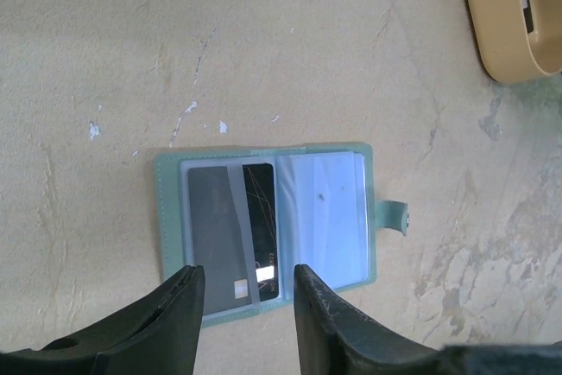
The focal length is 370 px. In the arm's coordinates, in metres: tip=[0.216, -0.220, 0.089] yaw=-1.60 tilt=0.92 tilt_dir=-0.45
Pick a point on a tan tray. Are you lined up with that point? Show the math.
Tan tray: at (521, 55)
Spot straight below the gripper: (194, 253)
Offset right in the picture ≈ 0.262 m
Offset up in the picture ≈ 0.150 m
Picture right, in the arm's axes = (cos(yaw), sin(yaw)) = (cos(-1.60), sin(-1.60)) = (-0.029, -1.000)
Picture up, in the arm's axes = (-sin(yaw), cos(yaw)) = (1.000, -0.029)
Move = offset right * picture right + offset up * picture up = 0.262 * (-0.029, -1.000) + 0.150 * (1.000, -0.029) = (0.142, -0.266) m
New position = tip + move = (0.216, -0.220) + (0.142, -0.266) = (0.358, -0.486) m
Distance to move = sqrt(0.142^2 + (-0.266)^2) = 0.302 m
Lined up (within 0.02 m)? 0.302 >= 0.02, so no
